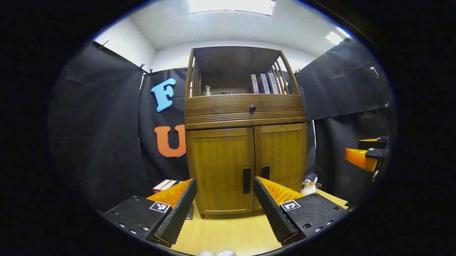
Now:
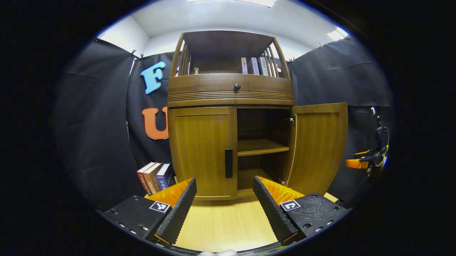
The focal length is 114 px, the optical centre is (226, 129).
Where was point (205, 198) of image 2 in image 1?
[221, 212]
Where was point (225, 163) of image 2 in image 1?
[243, 180]
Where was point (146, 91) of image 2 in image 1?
[158, 109]
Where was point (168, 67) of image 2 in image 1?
[178, 84]
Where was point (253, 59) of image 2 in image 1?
[262, 75]
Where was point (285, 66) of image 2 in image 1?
[294, 80]
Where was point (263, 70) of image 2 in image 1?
[273, 86]
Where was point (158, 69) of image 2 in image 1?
[168, 86]
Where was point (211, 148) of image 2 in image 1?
[230, 168]
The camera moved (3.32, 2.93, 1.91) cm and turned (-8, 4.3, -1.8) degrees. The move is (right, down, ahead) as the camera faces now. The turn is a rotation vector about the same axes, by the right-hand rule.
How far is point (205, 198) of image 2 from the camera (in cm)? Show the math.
Same point in image 1: (221, 212)
Lens distortion: too large to triangulate
Depth ≈ 46.4 cm
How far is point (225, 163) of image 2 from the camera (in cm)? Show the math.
Same point in image 1: (243, 180)
Lens distortion: too large to triangulate
Depth ≈ 42.2 cm
